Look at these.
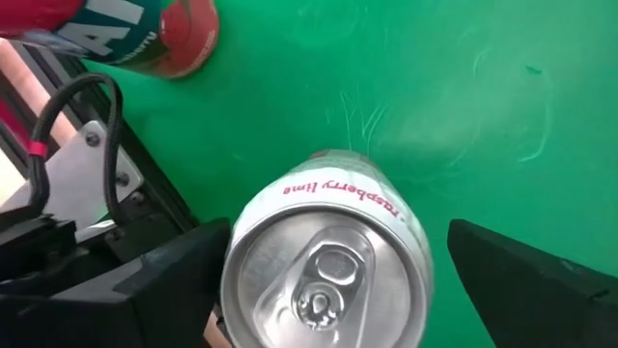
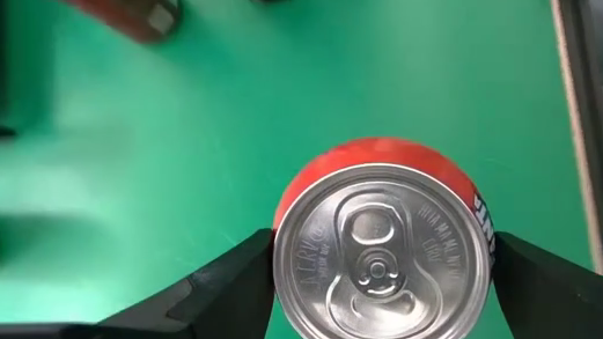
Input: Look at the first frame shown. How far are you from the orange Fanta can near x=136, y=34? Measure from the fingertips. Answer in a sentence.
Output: From the fingertips, the distance to the orange Fanta can near x=136, y=34 comes to 4.6 inches.
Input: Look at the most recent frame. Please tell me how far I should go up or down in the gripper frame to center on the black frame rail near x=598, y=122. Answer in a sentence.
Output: Measured in the wrist cam image, the black frame rail near x=598, y=122's vertical distance from the end effector's aim line is 0.2 inches up.
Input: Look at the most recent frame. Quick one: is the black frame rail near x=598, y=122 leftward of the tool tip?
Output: No.
